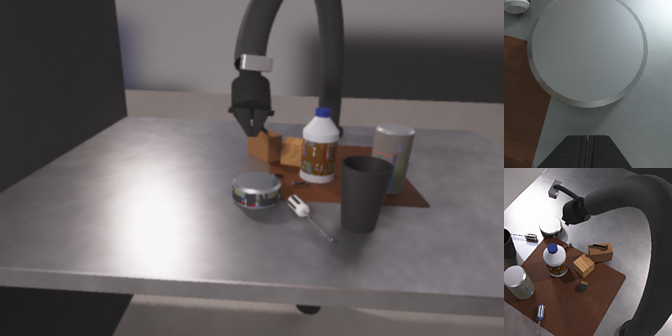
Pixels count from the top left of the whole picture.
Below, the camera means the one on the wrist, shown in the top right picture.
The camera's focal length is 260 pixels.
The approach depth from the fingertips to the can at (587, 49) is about 8 cm.
